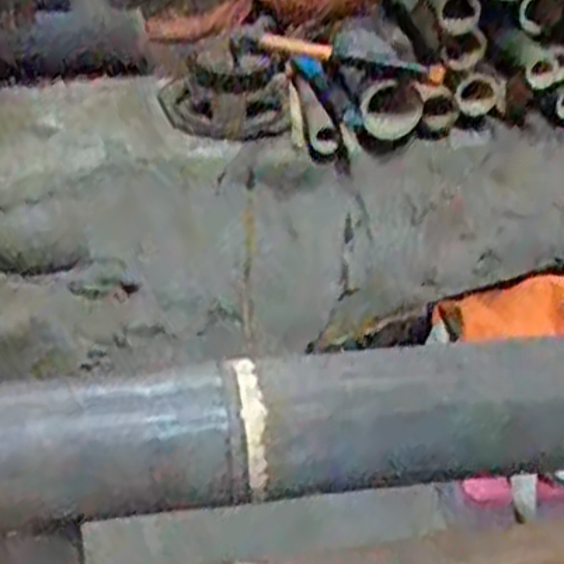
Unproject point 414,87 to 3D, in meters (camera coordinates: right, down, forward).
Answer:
(0.136, -0.199, 1.007)

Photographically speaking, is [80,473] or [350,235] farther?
[350,235]

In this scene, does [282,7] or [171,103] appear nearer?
[171,103]

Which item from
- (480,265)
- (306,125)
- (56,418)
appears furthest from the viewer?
(480,265)

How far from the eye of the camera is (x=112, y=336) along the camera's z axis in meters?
1.115

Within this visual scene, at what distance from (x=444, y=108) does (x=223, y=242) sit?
0.944 feet

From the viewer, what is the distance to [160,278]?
1.092 metres

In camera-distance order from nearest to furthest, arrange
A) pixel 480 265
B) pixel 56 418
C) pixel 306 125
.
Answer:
pixel 56 418, pixel 306 125, pixel 480 265

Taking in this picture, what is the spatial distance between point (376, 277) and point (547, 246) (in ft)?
0.696

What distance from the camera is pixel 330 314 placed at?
1.180 meters

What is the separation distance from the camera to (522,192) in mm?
1154

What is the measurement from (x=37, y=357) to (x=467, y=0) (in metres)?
0.617

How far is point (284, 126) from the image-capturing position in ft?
3.555

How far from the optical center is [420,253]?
116.5cm

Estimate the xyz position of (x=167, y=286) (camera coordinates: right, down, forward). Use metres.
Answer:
(-0.129, 0.006, 1.097)

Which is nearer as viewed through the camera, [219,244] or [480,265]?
[219,244]

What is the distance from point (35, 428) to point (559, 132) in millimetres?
866

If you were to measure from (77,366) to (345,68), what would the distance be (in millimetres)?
453

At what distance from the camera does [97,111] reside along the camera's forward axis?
1.097m

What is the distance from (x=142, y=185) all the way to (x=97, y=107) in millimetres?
138

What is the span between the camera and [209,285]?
1104 millimetres

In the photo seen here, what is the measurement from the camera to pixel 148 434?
15.80 inches

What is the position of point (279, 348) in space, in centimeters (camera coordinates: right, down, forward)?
(-0.3, 8.2, 118.9)
